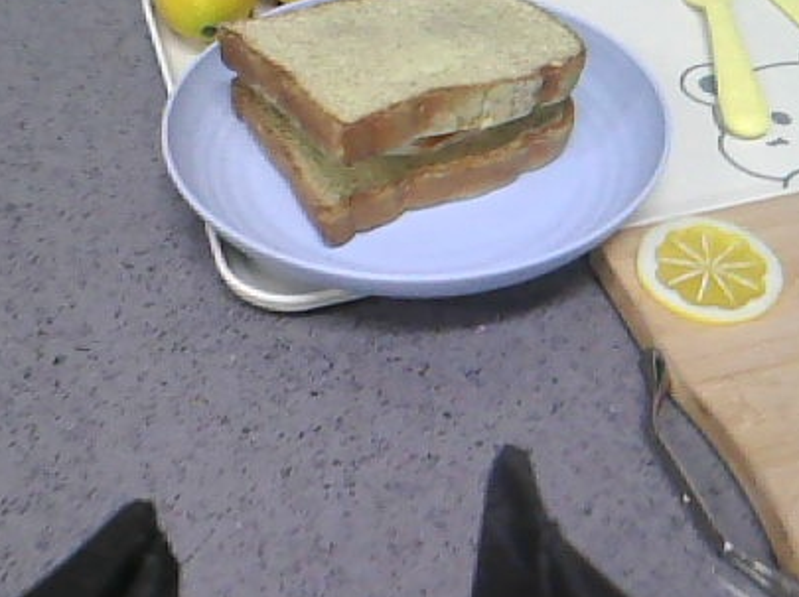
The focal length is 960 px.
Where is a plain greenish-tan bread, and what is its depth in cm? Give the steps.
Location: (393, 69)
Endpoints: (265, 99), (574, 31)
Span in pixels = √((574 − 265)² + (99 − 31)²) = 316 px
True span ≈ 14.1 cm
Distance = focal length × true span / span in pixels = 960 × 14.1 / 316 = 42.8 cm
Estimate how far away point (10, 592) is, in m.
0.334
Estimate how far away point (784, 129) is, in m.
0.474
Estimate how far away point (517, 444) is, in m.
0.366
